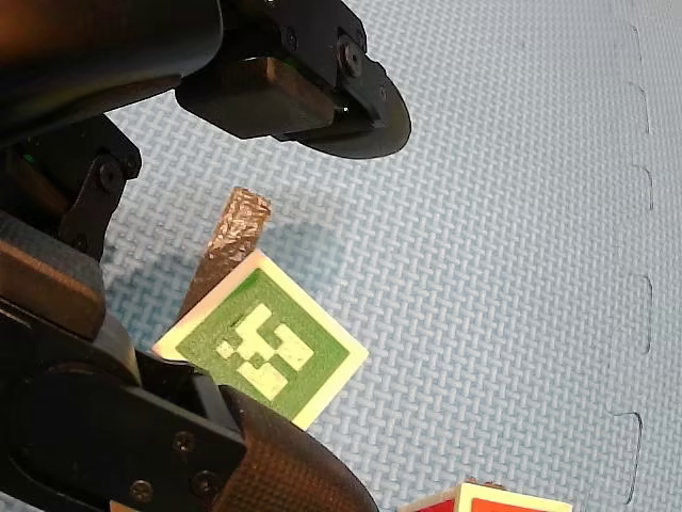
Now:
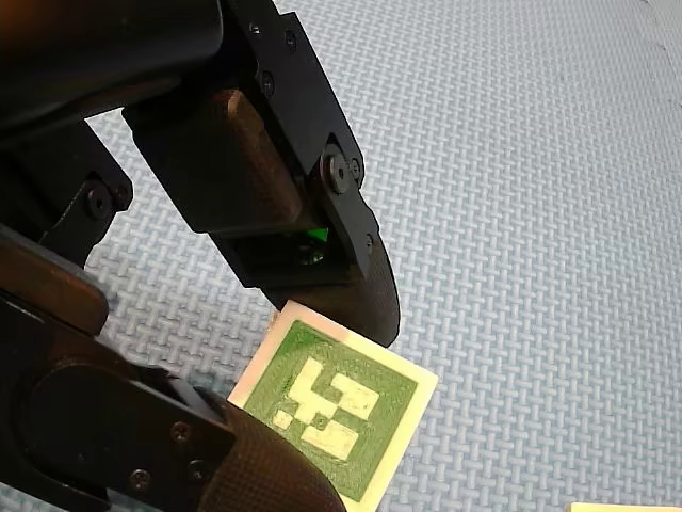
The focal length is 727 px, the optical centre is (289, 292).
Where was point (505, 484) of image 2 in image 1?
[417, 460]
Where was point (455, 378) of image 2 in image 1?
[380, 352]
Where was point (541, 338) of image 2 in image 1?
[467, 318]
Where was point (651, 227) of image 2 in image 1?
[588, 209]
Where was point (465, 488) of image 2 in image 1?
[376, 459]
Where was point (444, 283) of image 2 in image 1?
[382, 255]
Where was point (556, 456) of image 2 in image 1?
[468, 436]
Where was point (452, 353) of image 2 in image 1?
[380, 327]
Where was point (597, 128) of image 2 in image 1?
[551, 103]
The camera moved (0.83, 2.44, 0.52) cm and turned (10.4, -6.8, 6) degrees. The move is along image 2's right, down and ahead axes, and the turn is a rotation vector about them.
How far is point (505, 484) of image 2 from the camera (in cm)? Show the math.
Same point in image 1: (417, 460)
Lens distortion: too large to triangulate
Estimated depth ≈ 16.1 cm
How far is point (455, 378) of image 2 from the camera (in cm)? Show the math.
Same point in image 1: (380, 352)
Lens distortion: small
Without the rotation = (380, 352) rotated by (-10.4, 6.8, -6) degrees = (487, 476)
Shift in y = 476 - 378 = 98 px
Pixels from centre = 476 - 292 = 184 px
Depth = (focal length * move down - pixels from centre * move ahead) / shift = (727 * 2.44 - 184 * 0.52) / 98 = (1773.88 - 95.68) / 98 = 1678.2 / 98 = 17.1 cm
